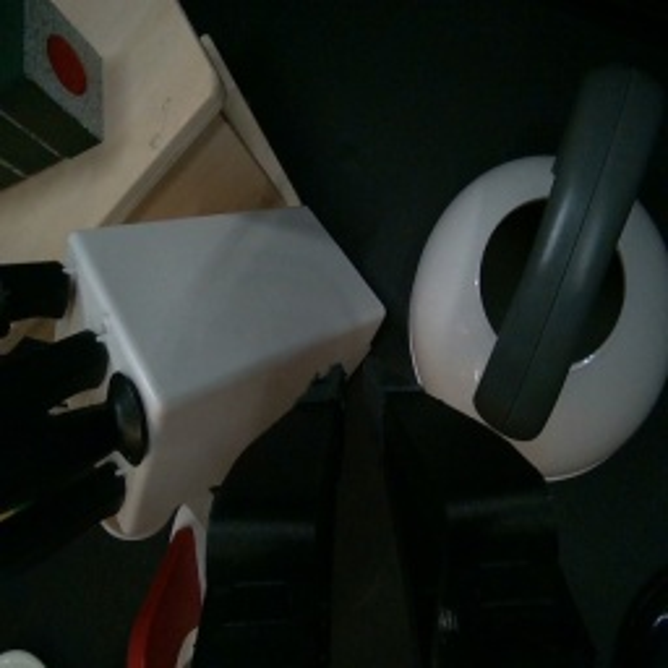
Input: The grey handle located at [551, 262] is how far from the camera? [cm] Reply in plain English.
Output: The grey handle located at [551, 262] sits 13 cm from the camera.
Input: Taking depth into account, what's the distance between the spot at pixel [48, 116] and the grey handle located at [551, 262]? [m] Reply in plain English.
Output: The Euclidean distance from the spot at pixel [48, 116] to the grey handle located at [551, 262] measures 0.20 m.
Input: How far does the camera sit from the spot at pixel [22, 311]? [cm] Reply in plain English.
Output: From where the picture was taken, the spot at pixel [22, 311] is about 14 cm away.
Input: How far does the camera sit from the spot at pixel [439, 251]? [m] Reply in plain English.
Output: The distance between the lens and the spot at pixel [439, 251] is 0.21 m.
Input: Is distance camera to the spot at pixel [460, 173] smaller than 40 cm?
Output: Yes
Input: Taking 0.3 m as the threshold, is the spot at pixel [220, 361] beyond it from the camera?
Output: No
